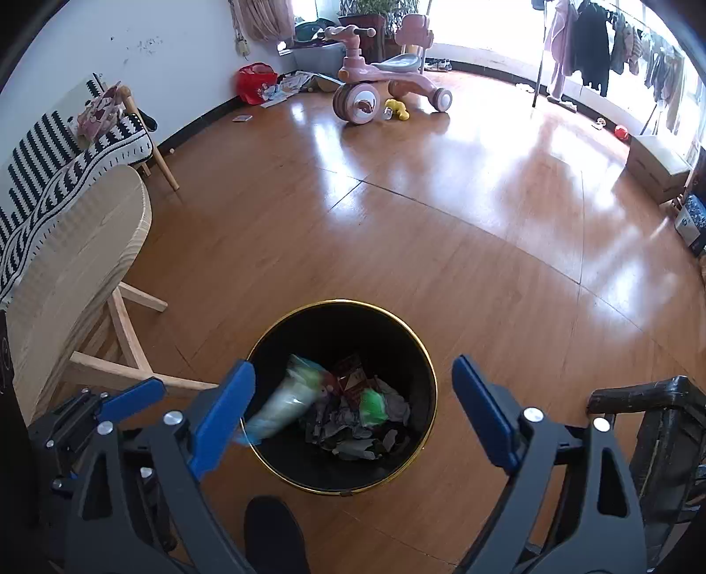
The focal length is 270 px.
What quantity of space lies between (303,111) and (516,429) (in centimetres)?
178.4

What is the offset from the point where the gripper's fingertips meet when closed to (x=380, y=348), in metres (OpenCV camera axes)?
(0.039, 0.056, 0.294)

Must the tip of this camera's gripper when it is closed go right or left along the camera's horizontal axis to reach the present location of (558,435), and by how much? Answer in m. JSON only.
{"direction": "right", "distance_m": 0.061}

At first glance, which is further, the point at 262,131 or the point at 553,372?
the point at 262,131

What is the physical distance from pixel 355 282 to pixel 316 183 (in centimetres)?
47.0

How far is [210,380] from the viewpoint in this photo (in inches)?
22.84

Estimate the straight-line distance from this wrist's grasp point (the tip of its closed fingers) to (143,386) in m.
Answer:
0.147

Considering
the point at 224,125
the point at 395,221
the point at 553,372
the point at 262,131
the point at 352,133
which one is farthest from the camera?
the point at 224,125

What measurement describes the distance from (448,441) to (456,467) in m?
0.062

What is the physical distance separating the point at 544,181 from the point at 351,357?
1062mm

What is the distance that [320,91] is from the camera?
1.611 m

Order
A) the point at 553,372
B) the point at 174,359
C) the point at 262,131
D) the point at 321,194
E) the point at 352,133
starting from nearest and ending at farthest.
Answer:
the point at 553,372
the point at 174,359
the point at 321,194
the point at 352,133
the point at 262,131

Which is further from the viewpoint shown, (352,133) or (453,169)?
(352,133)

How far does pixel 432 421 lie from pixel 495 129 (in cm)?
146.9

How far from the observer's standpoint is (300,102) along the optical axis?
151.0 centimetres

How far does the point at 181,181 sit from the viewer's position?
1141 millimetres

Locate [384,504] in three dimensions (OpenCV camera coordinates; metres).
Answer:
(0.060, 0.425, 0.410)

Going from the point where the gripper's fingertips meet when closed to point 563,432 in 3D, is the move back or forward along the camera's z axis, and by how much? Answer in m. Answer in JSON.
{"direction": "back", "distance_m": 0.071}

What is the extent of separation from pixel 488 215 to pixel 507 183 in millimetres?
244

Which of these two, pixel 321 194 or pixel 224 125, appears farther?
pixel 224 125

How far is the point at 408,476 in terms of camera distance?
440mm

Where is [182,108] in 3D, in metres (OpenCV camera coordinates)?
(-1.258, -1.327, 1.350)

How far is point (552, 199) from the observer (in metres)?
0.807

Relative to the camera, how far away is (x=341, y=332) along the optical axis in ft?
1.380

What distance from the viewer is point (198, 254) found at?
81.4 centimetres

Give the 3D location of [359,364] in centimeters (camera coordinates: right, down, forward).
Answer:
(0.9, 12.9, 45.8)

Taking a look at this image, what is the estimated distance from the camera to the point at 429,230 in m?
0.760
